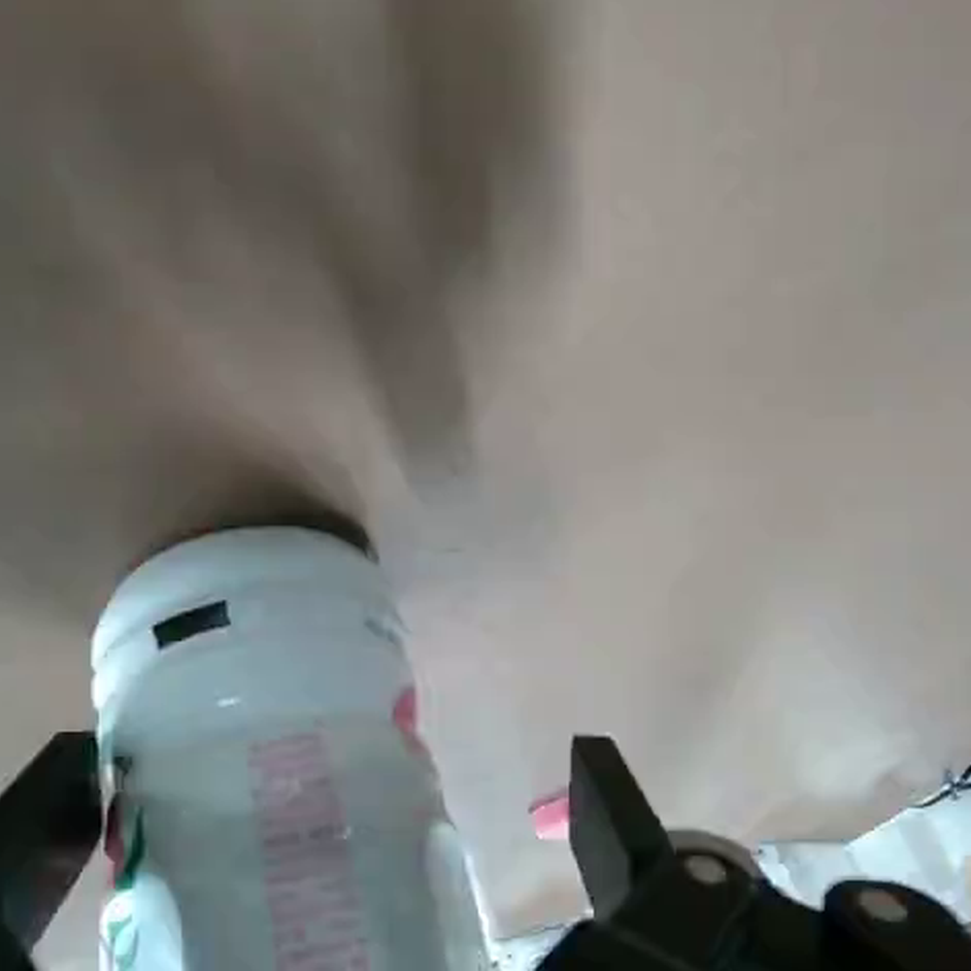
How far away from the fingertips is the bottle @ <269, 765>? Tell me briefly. approx 3.1 cm
